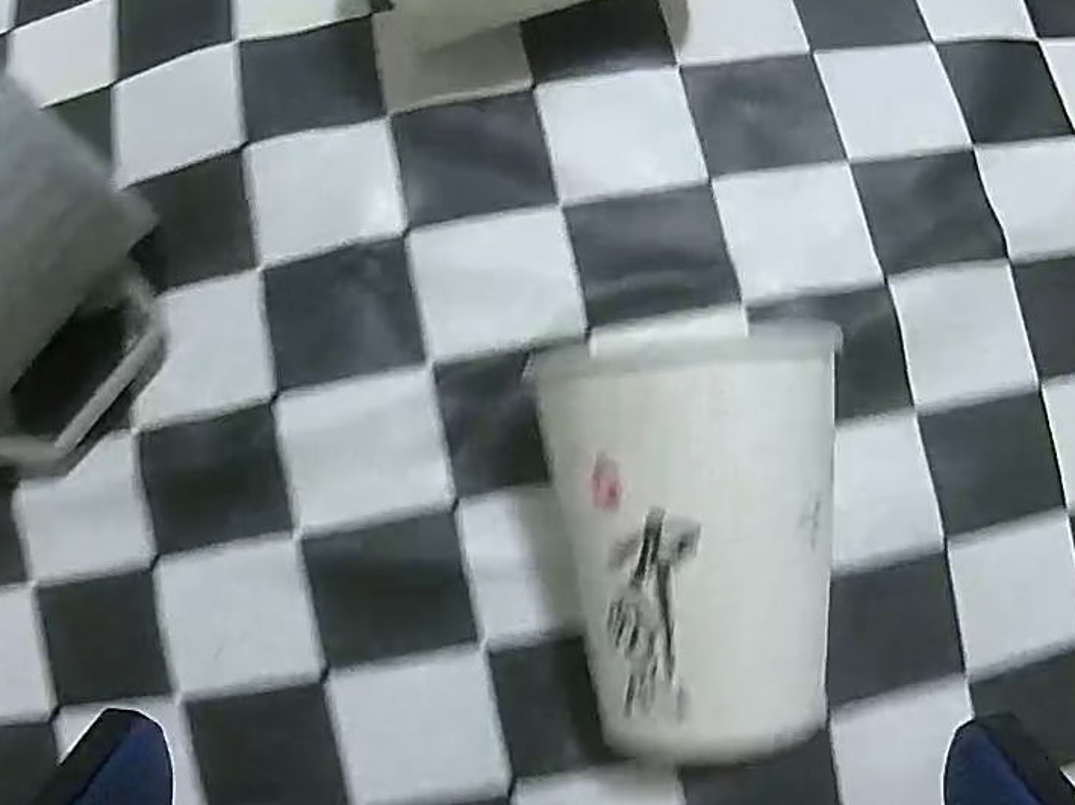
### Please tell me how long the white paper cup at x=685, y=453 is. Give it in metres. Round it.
around 0.09 metres

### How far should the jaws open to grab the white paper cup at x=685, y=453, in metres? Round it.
around 0.06 metres

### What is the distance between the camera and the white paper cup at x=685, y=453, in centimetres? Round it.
around 19 centimetres

